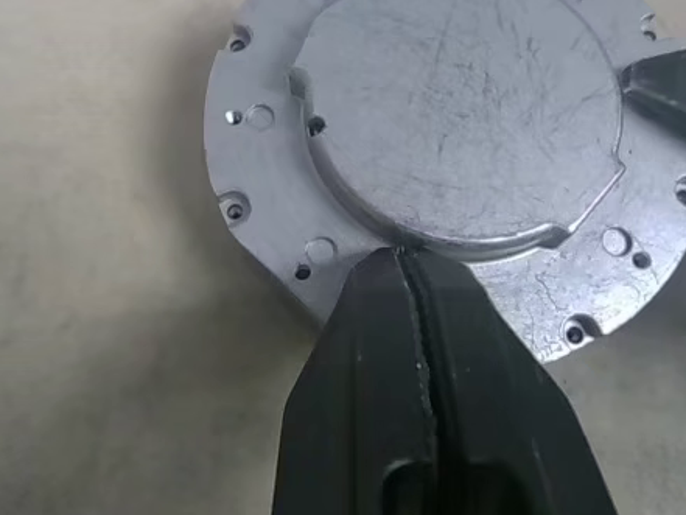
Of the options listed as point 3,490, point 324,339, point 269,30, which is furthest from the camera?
point 269,30

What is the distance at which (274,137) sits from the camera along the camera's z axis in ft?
0.368

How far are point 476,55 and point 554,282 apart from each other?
0.043 metres

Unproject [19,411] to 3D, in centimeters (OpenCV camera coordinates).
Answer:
(-5.3, 2.5, 10.1)

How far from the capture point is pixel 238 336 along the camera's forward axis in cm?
11.4

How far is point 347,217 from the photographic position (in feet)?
0.354

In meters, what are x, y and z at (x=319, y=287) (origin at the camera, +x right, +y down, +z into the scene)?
(-0.004, 0.005, 0.105)

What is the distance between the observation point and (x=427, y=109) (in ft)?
0.354

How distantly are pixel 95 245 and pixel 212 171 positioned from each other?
26mm

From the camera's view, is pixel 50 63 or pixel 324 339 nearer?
pixel 324 339

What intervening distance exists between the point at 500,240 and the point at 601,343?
0.043 metres

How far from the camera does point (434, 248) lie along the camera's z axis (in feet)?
0.341

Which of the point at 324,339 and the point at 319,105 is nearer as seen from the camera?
the point at 324,339

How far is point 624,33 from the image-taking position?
12.2 cm

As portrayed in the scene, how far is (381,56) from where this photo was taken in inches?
4.31

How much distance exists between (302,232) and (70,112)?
2.31 inches

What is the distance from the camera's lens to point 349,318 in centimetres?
7.5

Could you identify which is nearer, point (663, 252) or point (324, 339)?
point (324, 339)

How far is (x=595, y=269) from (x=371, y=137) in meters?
0.046

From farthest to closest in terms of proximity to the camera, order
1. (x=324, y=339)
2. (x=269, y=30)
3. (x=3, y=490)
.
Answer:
1. (x=269, y=30)
2. (x=3, y=490)
3. (x=324, y=339)

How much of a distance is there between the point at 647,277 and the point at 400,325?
2.41 inches

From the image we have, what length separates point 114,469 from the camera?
0.333 feet

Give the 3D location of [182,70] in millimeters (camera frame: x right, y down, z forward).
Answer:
(-37, -43, 139)
